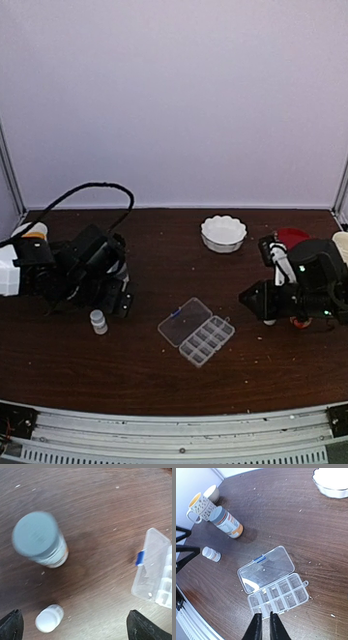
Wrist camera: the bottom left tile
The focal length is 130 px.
How far ahead of the fingertips is the small white bottle seen at x=49, y=618, measured along the gripper's pointing direction? Report lengths in meters. Answer: Approximately 0.044 meters.
How far is the grey cap seen at x=40, y=539 beyond where the jaws currently end, along the gripper axis? Report lengths in meters. Answer: 0.062 meters from the fingertips.
how far sideways is the small white bottle seen at x=49, y=618 from the tool tip
Report lengths in meters. Answer: I'd say 0.035 meters left.
What's the horizontal offset of the grey cap seen at x=40, y=539 from the tool tip in this view? Report lengths in meters. Answer: Roughly 0.037 meters left for the grey cap seen at x=40, y=539.
Operator here: in the gripper camera, should I jog up or down to aim at the small white bottle seen at x=49, y=618? Answer: Should be down.
